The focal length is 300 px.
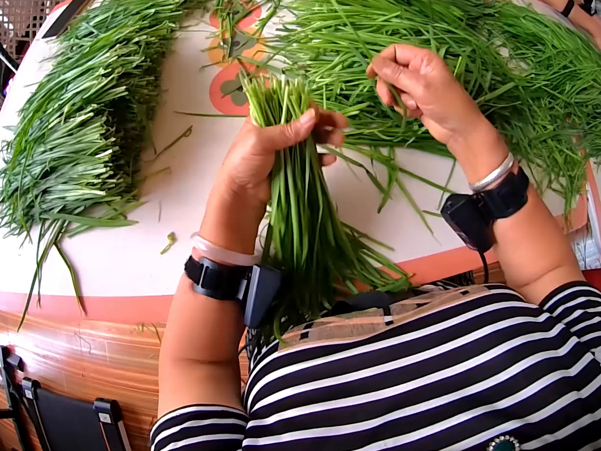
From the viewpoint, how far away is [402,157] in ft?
1.256

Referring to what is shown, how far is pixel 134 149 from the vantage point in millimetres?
354

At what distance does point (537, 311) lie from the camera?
192 mm

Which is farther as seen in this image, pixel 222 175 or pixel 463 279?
pixel 463 279

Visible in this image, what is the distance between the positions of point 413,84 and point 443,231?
209 millimetres

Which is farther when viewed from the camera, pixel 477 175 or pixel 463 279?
pixel 463 279

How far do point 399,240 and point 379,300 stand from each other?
0.089m

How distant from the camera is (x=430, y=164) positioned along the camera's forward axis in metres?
0.382

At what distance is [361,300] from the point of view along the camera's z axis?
1.034 feet

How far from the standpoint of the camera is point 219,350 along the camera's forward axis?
0.272 m

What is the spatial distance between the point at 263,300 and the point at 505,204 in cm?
25.7

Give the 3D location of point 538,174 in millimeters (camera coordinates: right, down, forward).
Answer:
(407, -72, 390)

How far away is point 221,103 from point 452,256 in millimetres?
386

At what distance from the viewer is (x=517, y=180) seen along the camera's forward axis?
0.800 ft

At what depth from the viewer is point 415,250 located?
1.202ft

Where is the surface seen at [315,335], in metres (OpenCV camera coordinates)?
(0.013, 0.098, 0.255)

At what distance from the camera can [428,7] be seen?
348mm

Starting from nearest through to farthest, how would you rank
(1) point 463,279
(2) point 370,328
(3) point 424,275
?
(2) point 370,328, (3) point 424,275, (1) point 463,279

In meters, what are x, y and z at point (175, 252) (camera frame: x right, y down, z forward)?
(-0.153, 0.036, 0.351)

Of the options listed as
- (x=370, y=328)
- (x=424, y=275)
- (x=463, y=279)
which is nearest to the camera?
(x=370, y=328)

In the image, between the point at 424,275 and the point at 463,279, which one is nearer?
the point at 424,275

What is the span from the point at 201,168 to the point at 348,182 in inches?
7.54

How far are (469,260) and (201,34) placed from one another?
558mm
